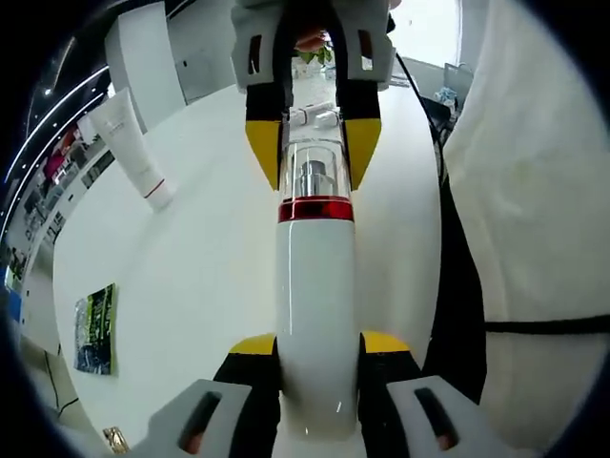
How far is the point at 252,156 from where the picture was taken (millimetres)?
Around 276 mm.
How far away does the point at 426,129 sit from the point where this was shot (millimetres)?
Around 328 mm.
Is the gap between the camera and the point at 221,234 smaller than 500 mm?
Yes.
